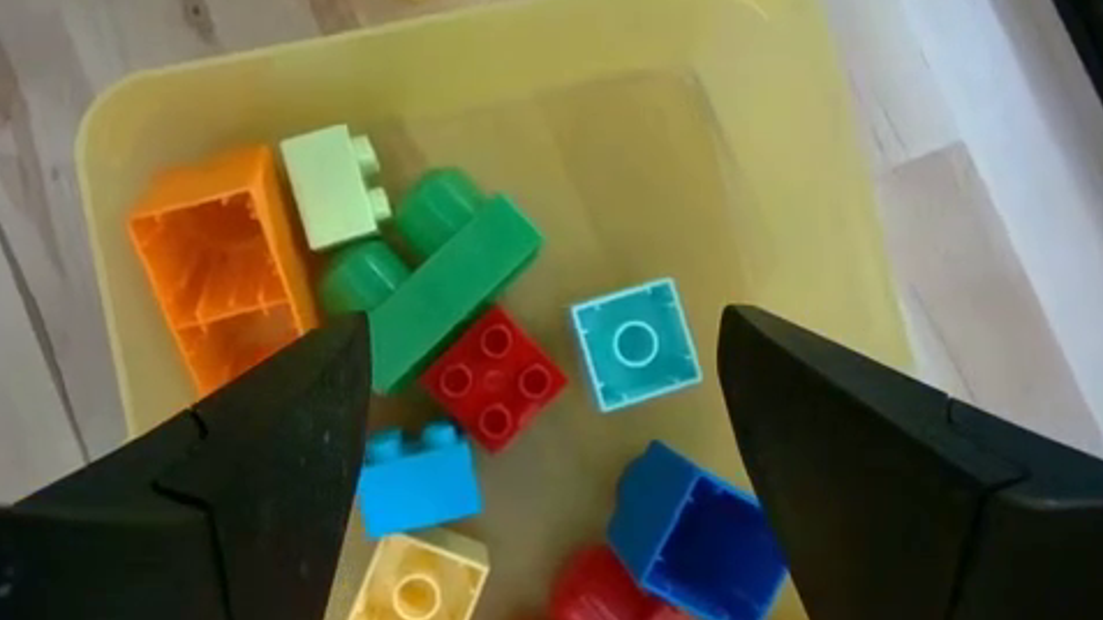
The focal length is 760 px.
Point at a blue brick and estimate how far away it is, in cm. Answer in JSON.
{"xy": [692, 540], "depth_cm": 19.6}
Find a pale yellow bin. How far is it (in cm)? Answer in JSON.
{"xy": [630, 98], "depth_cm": 25.2}
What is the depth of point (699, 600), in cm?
18.3
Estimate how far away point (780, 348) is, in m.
0.095
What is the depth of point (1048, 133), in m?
0.260
